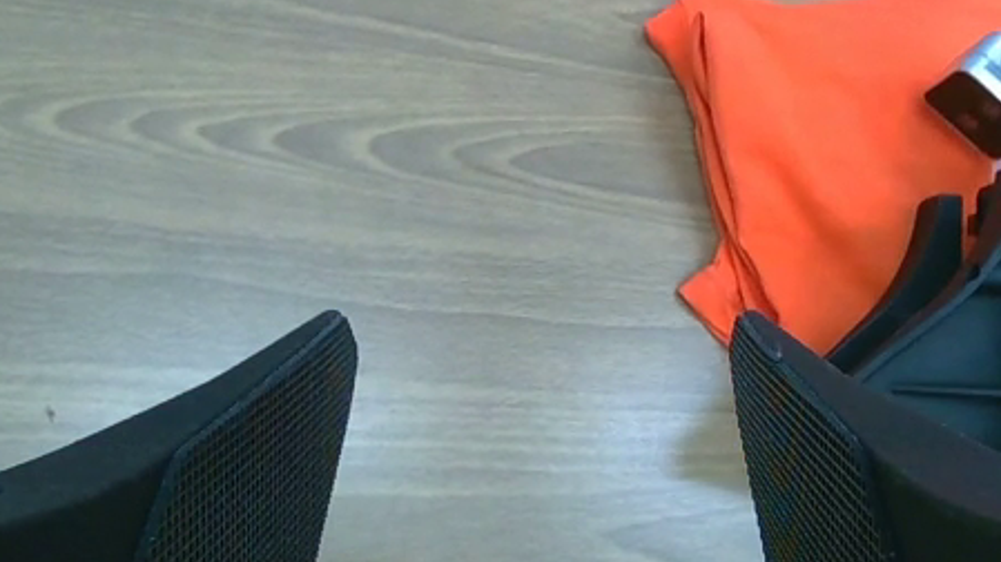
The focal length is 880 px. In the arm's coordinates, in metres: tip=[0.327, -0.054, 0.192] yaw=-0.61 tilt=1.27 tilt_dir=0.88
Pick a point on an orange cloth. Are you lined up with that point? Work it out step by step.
Orange cloth: pixel (823, 146)
Where the gripper would land, going straight down: (433, 447)
Gap right in the image ≈ 0.149 m
Gap up in the image ≈ 0.120 m
Image right, in the arm's axes = (cos(yaw), sin(yaw)) = (cos(-0.61), sin(-0.61)) = (0.820, -0.573)
Image up, in the arm's axes = (-sin(yaw), cos(yaw)) = (0.573, 0.820)
Move = gap right × image right + gap up × image up = 0.149 × (0.820, -0.573) + 0.120 × (0.573, 0.820) = (0.191, 0.013) m
Target = tip + move = (0.327, -0.054) + (0.191, 0.013) = (0.518, -0.041) m
Length of the move = √(0.191² + 0.013²) = 0.191 m
Lined up (within 0.02 m)? 0.191 ≥ 0.02, so no
